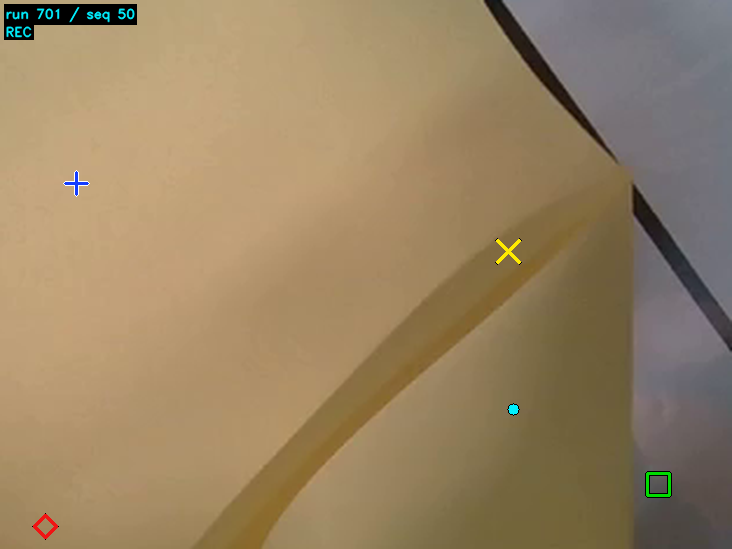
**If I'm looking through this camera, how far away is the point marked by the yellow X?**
It's roughly 13cm from the lens.

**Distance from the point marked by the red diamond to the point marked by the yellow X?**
Close to 7cm.

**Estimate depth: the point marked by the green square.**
Approximately 13cm.

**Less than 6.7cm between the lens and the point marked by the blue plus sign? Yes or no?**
No

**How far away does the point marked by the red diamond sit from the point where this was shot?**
I'd say 9cm.

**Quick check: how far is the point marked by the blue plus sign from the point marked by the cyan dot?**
Roughly 6cm in a straight line.

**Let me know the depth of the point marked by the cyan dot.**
It's about 12cm away.

